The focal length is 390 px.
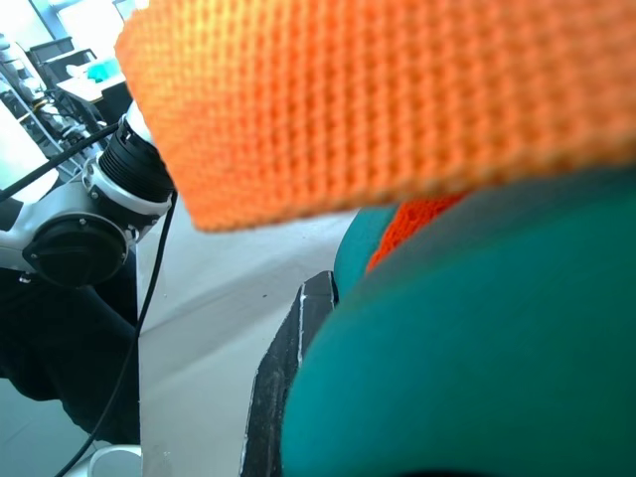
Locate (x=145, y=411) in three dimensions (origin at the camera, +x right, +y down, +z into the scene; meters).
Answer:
(-0.122, 0.127, 0.284)

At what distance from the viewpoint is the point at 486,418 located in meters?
0.044

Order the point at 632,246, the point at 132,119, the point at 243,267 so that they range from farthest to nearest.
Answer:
the point at 243,267 > the point at 132,119 > the point at 632,246

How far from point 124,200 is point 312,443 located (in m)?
0.258

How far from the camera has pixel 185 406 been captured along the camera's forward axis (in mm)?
279

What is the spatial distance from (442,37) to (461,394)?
46 millimetres

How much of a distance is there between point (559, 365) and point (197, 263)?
1.320 feet

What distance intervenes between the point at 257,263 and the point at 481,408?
1.136 feet

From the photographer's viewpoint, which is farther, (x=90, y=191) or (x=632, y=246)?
(x=90, y=191)

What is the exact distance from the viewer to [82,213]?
0.265 metres

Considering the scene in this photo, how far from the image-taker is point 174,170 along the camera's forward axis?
0.227ft

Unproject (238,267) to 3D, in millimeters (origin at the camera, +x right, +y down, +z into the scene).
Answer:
(-72, 29, 386)

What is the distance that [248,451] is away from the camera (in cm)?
6.3

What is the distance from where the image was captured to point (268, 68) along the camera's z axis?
0.183ft

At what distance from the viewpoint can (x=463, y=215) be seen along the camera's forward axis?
5.2 cm

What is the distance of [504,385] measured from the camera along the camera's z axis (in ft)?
0.143

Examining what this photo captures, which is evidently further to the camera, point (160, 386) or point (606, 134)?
point (160, 386)

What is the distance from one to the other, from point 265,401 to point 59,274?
0.269 metres

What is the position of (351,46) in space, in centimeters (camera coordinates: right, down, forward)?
(0.5, -2.7, 5.4)

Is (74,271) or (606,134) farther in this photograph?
(74,271)

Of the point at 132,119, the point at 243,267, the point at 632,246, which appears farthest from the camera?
the point at 243,267

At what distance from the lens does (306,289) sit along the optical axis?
0.086 meters

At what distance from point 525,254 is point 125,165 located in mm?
273
